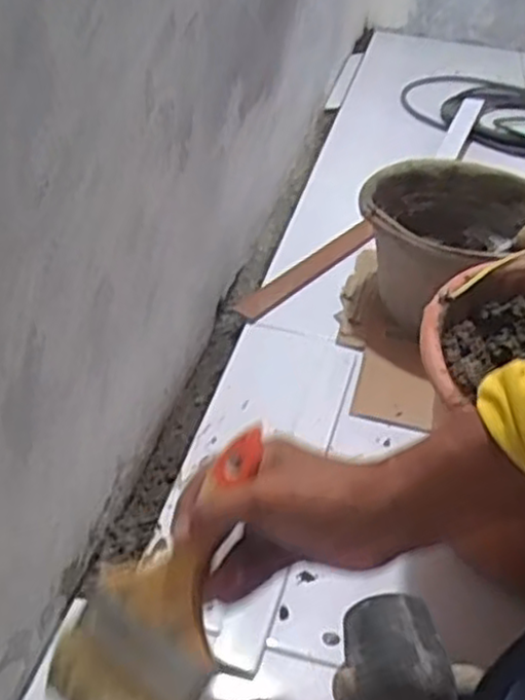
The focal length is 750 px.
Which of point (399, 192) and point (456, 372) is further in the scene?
point (399, 192)

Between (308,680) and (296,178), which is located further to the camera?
(296,178)

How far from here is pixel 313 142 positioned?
57.59 inches

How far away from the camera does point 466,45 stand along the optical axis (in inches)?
80.64

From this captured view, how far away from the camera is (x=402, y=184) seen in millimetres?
984

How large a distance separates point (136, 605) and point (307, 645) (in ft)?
0.587

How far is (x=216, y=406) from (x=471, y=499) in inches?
15.60

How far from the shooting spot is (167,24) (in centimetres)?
56.7

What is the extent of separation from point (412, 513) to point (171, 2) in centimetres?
40.9

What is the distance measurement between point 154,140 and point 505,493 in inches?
14.19

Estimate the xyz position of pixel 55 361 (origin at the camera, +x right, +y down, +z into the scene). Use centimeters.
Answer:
(-13.3, 0.7, 49.3)

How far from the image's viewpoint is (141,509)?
75.8cm

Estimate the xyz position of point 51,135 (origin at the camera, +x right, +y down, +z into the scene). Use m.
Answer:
(-0.118, -0.120, 0.415)

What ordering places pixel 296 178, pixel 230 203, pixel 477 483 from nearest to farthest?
pixel 477 483 → pixel 230 203 → pixel 296 178

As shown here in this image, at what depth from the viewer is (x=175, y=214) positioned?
0.682m

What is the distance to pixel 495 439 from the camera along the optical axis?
44.3 centimetres

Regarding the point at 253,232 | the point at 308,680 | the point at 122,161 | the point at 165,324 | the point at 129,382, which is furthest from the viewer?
the point at 253,232

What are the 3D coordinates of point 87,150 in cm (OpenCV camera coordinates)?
(-11.0, -12.6, 46.9)

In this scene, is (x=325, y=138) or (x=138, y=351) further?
(x=325, y=138)

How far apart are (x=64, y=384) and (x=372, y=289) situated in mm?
583

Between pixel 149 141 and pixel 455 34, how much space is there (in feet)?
5.850

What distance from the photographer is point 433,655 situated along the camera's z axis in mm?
534

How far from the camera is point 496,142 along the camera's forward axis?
4.784 ft
